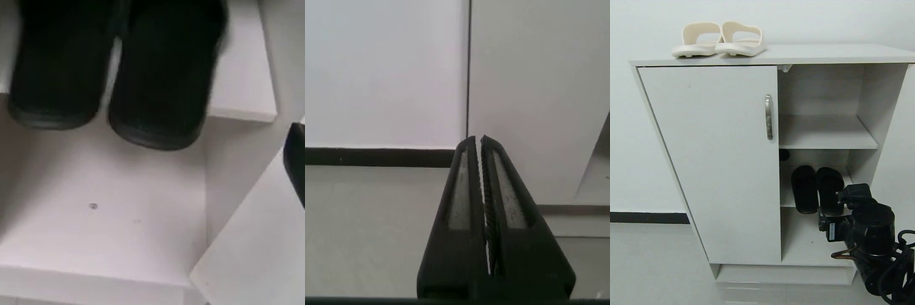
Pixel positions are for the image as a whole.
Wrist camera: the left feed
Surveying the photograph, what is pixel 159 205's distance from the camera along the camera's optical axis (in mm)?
472

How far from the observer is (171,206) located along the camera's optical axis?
47.2 cm

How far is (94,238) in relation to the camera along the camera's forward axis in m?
0.449

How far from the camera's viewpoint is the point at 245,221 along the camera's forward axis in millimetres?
318

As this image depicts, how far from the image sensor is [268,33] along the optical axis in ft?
1.096

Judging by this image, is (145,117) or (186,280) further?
(186,280)

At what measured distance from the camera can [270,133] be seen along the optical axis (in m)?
0.321

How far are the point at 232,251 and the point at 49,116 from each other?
185mm

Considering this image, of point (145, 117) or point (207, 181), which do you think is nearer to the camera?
point (145, 117)

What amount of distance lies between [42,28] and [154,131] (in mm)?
119

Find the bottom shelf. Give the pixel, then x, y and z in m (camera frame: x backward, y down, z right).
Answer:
[95,220], at (-0.459, 0.076, -0.064)

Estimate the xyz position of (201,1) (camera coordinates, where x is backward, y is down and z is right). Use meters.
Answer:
(-0.308, -0.109, 0.034)

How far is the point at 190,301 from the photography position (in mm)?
522

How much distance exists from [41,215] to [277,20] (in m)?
0.306

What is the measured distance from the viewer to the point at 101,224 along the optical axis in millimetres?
457

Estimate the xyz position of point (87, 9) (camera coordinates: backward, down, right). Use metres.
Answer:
(-0.314, -0.109, -0.050)

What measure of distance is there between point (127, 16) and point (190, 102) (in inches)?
3.35
